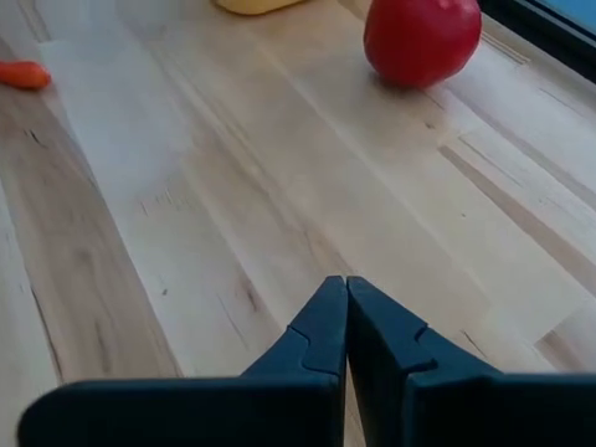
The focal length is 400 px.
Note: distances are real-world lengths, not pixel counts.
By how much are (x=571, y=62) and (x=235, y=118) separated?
9.56 inches

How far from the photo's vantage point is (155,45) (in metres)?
0.295

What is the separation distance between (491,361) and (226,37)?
0.893 ft

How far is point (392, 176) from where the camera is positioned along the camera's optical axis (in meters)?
0.226

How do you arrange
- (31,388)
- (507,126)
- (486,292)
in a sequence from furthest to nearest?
(507,126) > (486,292) > (31,388)

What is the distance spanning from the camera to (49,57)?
28.5cm

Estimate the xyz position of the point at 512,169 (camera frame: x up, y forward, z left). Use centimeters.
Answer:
(3.1, 22.9, -12.4)

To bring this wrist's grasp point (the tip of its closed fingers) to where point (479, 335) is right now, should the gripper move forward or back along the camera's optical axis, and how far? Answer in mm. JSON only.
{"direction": "forward", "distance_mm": 66}

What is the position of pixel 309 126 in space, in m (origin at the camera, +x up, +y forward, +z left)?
(0.060, 0.248, -0.008)

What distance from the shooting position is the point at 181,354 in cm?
17.1

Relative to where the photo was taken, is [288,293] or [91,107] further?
[91,107]

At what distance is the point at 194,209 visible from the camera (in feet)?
0.699

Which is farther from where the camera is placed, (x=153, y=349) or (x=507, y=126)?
(x=507, y=126)

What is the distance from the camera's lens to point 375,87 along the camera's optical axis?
26.9 cm

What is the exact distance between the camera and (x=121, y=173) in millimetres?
227

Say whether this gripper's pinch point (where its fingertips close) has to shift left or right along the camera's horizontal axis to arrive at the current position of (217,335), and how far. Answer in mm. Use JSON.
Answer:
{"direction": "left", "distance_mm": 49}

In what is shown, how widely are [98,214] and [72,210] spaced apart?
0.014 metres

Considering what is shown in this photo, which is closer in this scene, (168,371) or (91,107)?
(168,371)

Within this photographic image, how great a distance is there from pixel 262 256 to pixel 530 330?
128mm

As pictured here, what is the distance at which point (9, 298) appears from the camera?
7.31 inches

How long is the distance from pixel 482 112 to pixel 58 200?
0.839ft

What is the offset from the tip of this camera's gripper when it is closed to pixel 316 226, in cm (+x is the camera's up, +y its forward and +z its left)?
(1.7, 9.8, 0.5)

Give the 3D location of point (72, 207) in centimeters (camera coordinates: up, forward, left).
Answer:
(0.8, 21.3, 11.7)

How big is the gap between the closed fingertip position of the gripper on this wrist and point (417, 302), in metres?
0.088

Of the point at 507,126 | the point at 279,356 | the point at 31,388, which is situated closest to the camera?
the point at 279,356

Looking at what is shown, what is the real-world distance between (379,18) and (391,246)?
0.137 metres

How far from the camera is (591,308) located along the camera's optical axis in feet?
0.596
